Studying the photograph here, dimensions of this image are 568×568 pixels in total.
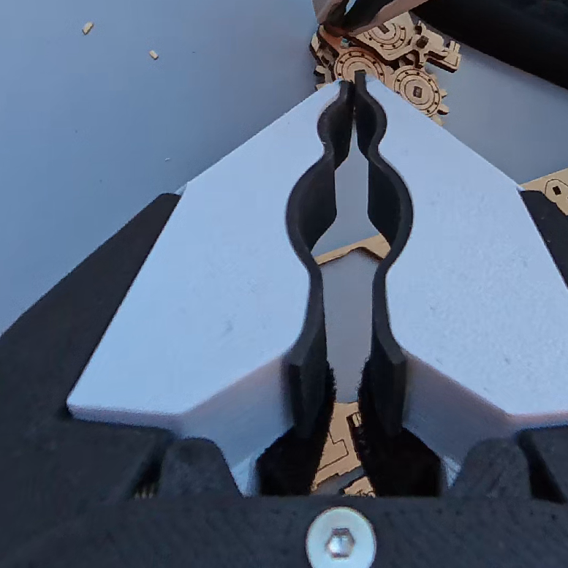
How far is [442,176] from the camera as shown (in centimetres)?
9.5

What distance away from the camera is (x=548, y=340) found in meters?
0.072

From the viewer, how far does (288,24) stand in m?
0.201

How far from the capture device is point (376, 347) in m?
0.078

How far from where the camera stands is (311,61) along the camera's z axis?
0.663 ft
